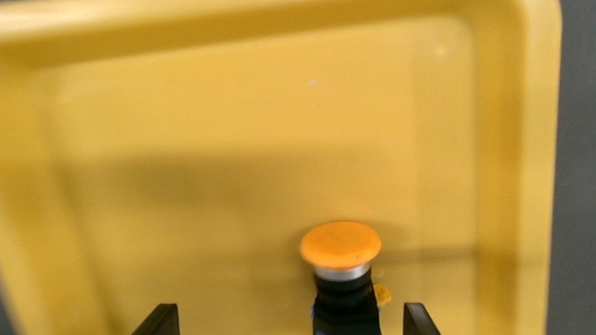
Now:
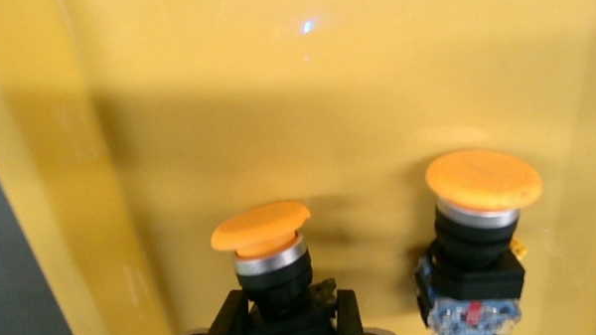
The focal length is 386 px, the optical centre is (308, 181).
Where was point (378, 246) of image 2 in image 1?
[282, 297]
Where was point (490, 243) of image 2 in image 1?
[346, 292]
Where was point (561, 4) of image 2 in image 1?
[382, 118]
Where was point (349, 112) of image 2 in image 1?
[244, 198]
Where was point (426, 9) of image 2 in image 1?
[289, 126]
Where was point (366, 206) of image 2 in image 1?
[267, 266]
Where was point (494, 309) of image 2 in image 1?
out of view
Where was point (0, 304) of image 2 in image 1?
out of view
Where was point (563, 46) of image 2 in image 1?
[391, 145]
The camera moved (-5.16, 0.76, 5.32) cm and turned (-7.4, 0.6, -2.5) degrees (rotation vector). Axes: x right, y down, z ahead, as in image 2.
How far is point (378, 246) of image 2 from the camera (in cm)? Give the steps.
In image 1: (282, 297)
Lens distortion: small
Corrected for the turn = (282, 297) rotated by (7.4, -0.6, 2.5) degrees = (275, 243)
Shift in x = 275 − 378 = -103 px
Pixels from centre = 275 − 308 = -33 px
Depth = (focal length × move right − pixels from centre × move ahead) ÷ shift = (386 × (-5.16) − (-33) × 5.32) ÷ (-103) = (-1991.76 − (-175.56)) ÷ (-103) = -1816.2 ÷ (-103) = 17.6 cm
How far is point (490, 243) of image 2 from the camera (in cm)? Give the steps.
In image 1: (346, 292)
Lens distortion: small
Corrected for the turn = (346, 292) rotated by (7.4, -0.6, 2.5) degrees = (337, 241)
Shift in x = 337 − 490 = -153 px
Pixels from centre = 337 − 308 = 29 px
Depth = (focal length × move right − pixels from centre × move ahead) ÷ shift = (386 × (-5.16) − 29 × 5.32) ÷ (-153) = (-1991.76 − 154.28) ÷ (-153) = -2146.04 ÷ (-153) = 14.0 cm
